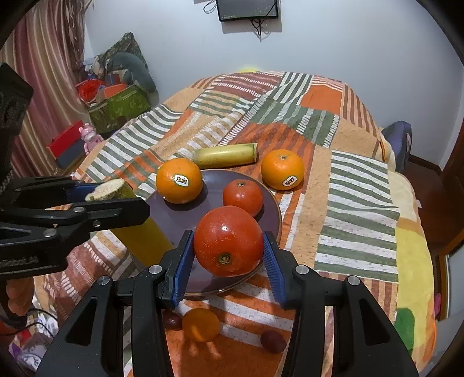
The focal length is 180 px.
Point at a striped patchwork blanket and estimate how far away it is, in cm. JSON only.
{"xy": [350, 219], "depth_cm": 18.6}
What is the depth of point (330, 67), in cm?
84.3
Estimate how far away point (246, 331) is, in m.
0.130
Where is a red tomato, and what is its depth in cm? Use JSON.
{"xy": [228, 237], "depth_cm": 9.6}
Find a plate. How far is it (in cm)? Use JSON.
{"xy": [171, 217], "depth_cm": 23.8}
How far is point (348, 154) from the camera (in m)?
0.274
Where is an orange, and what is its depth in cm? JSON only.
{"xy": [179, 178], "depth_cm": 22.1}
